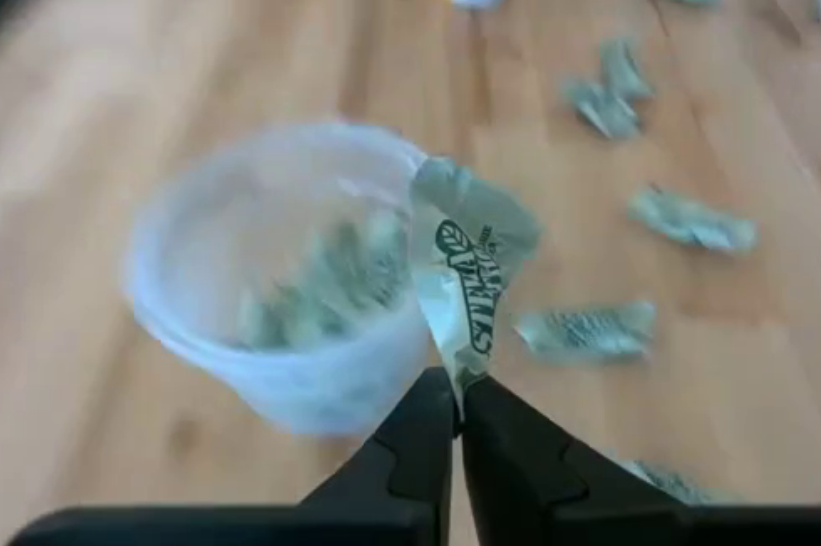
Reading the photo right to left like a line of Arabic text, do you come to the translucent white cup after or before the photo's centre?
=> after
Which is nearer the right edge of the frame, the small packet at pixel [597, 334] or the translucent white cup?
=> the small packet
